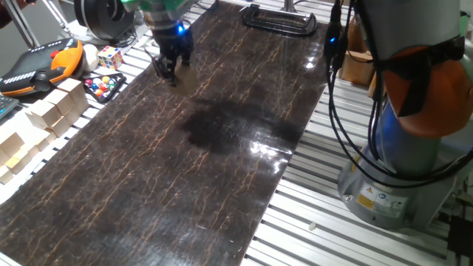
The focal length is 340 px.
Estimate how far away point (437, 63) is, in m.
0.465
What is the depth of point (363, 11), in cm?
51.2
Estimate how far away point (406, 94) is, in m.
0.497
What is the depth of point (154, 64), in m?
0.803
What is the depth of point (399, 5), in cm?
46.0
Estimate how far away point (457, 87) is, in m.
0.471
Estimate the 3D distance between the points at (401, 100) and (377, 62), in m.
0.068
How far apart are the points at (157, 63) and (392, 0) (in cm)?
51.7
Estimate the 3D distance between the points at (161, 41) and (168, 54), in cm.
3.8
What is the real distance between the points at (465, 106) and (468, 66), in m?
0.056
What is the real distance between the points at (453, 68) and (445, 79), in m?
0.018
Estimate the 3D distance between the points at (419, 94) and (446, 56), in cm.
5.9
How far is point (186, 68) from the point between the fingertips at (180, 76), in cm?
3.3
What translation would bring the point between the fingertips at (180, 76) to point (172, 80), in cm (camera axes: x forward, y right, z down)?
-4.1, -1.4, 1.6
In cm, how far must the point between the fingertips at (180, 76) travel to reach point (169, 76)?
6.0
